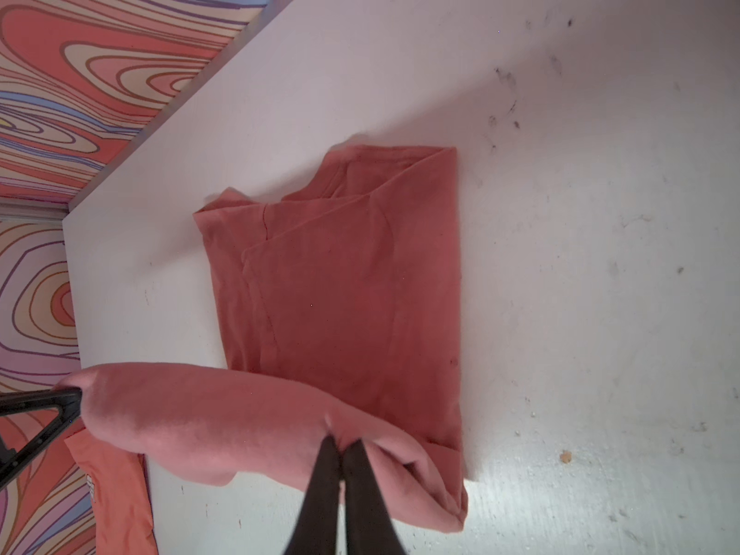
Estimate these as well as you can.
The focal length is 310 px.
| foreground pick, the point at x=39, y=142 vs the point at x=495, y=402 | The point at x=495, y=402 |
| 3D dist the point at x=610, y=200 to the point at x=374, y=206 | 14.4 cm |
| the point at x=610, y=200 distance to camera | 18.8 cm |
